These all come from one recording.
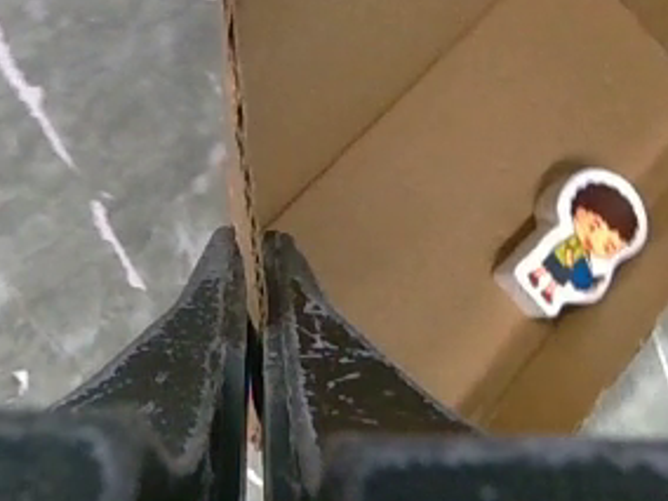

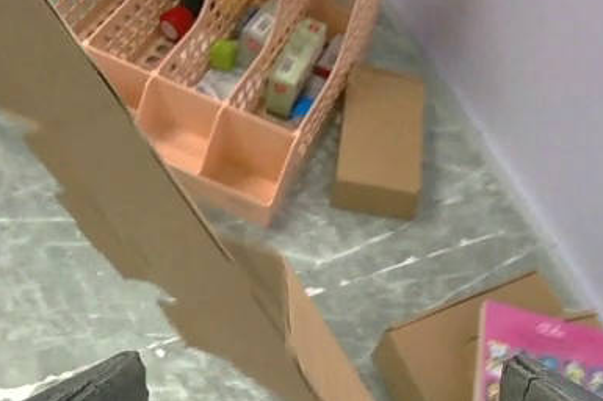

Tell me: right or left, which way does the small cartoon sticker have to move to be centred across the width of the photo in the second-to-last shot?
left
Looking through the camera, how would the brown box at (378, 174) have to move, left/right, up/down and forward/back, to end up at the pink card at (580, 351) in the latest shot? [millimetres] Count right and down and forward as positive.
(176, 181, -118)
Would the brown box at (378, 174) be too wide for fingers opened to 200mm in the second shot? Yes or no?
No
